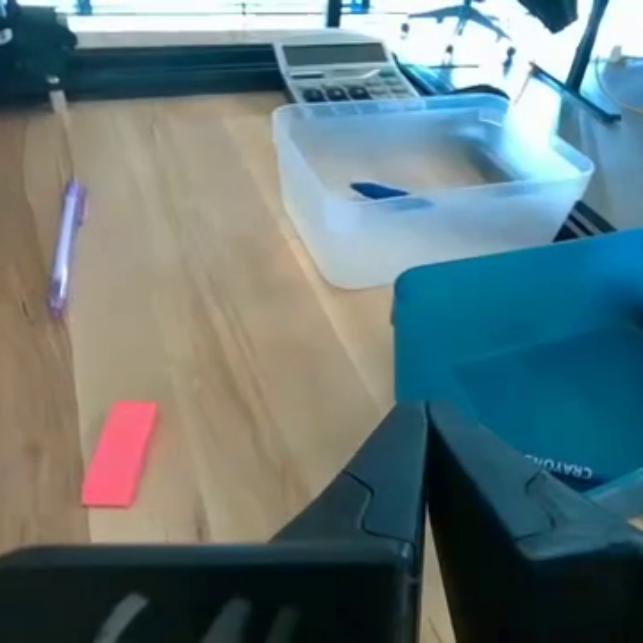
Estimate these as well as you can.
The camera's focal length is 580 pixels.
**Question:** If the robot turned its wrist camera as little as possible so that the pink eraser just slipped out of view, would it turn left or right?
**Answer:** right

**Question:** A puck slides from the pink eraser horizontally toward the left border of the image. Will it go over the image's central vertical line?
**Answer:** no

